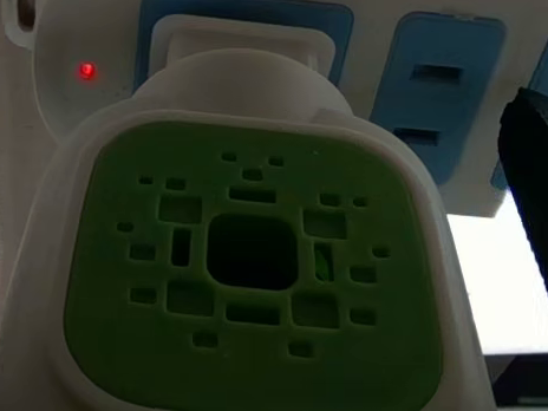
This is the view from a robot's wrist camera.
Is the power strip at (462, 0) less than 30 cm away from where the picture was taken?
Yes.

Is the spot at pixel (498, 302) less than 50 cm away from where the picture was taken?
Yes.

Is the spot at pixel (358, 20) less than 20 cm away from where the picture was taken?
Yes.

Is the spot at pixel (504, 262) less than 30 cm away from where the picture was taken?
Yes.

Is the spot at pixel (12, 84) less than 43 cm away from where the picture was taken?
Yes.

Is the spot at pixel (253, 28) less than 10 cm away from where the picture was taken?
No.

